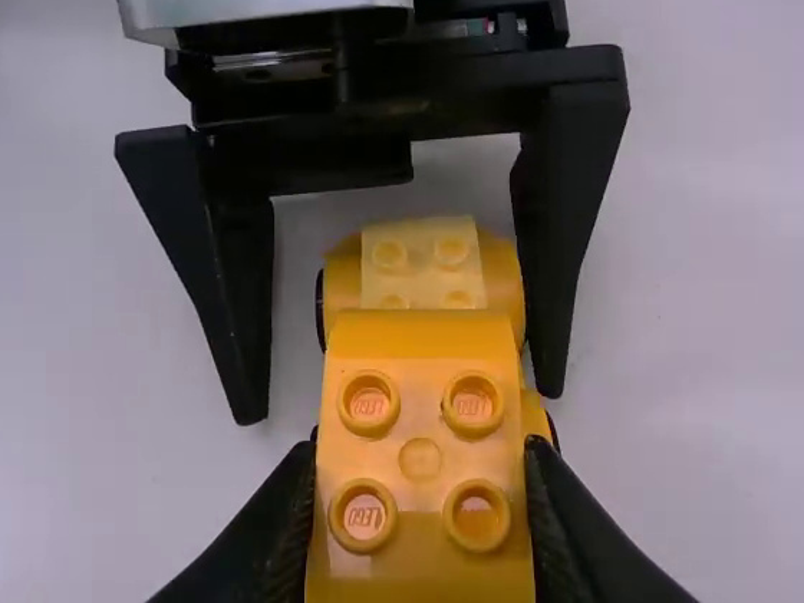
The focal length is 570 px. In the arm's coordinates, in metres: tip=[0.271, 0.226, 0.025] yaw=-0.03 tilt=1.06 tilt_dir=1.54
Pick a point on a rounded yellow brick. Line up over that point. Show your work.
Rounded yellow brick: at (475, 513)
Spot straight below the gripper: (419, 471)
Error right in the image ≈ 0.008 m
Error up in the image ≈ -0.009 m
Image right, in the arm's axes = (cos(yaw), sin(yaw)) = (cos(-0.03), sin(-0.03)) = (1.000, -0.030)
Image up, in the arm's axes = (-sin(yaw), cos(yaw)) = (0.030, 1.000)
Move = error right × image right + error up × image up = 0.008 × (1.000, -0.030) + (-0.009) × (0.030, 1.000) = (0.008, -0.009) m
New position = tip + move = (0.271, 0.226) + (0.008, -0.009) = (0.279, 0.217) m
Distance to move = √(0.008² + (-0.009)²) = 0.012 m
Lined up before the move (within 0.02 m)? 0.012 < 0.02, so yes
